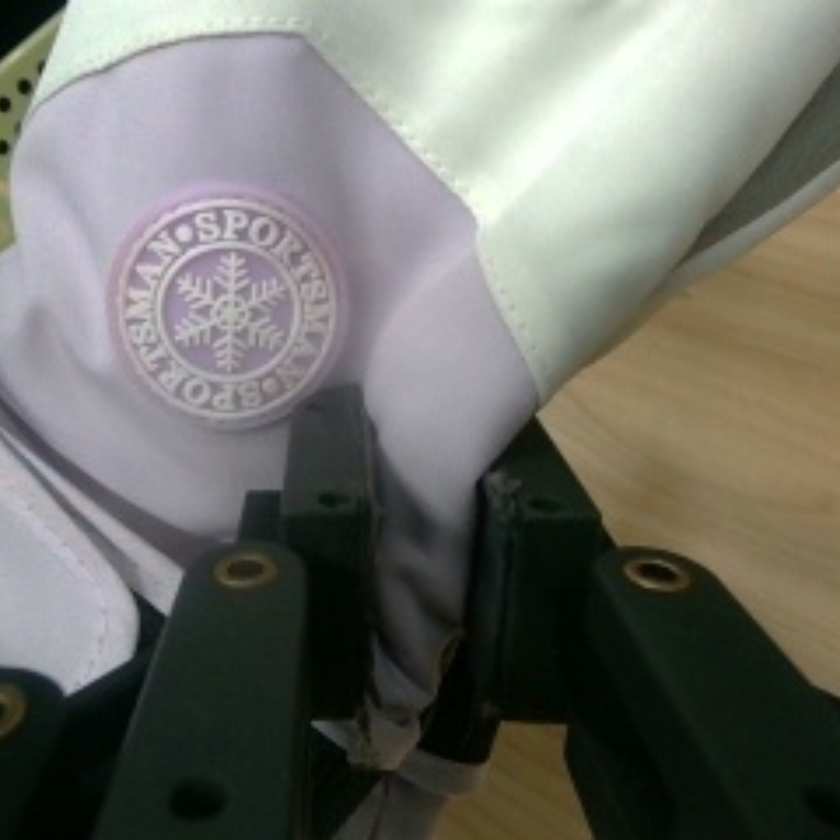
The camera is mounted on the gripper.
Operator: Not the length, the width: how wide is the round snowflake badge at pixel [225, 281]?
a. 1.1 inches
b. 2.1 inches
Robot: a
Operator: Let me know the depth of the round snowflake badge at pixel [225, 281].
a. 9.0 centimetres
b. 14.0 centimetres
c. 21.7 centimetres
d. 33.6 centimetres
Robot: a
